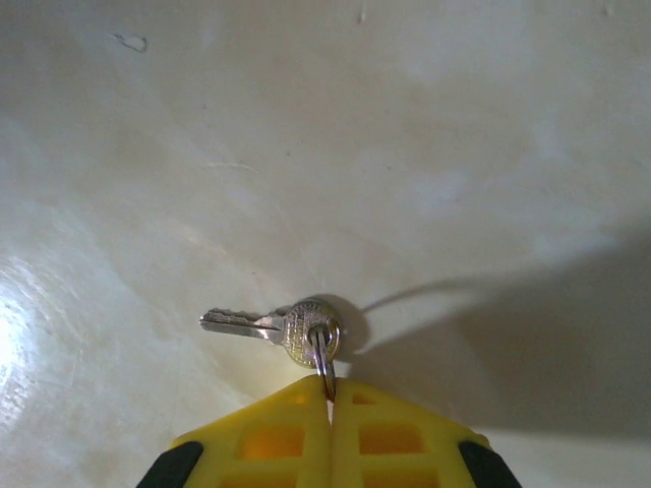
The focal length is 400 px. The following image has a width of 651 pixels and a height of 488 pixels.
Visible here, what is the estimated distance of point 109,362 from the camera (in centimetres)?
10.6

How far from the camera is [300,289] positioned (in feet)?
0.295

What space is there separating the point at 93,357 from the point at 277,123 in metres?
0.080

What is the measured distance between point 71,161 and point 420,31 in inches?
3.23

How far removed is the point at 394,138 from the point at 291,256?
0.033 metres

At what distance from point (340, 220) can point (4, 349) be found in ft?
0.339

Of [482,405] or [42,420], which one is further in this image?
[42,420]

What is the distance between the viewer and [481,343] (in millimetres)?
85

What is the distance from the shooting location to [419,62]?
74mm

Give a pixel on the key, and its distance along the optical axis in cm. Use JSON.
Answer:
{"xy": [290, 330], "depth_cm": 9.1}

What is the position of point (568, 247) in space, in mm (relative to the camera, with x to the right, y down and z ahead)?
(47, 0, 77)

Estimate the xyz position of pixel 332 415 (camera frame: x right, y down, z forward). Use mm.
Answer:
(1, 32, 76)

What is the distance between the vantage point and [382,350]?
90mm

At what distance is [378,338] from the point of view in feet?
0.293

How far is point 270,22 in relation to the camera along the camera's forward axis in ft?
0.255

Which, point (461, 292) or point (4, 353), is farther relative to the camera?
point (4, 353)

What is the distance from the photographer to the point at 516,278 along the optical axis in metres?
0.080
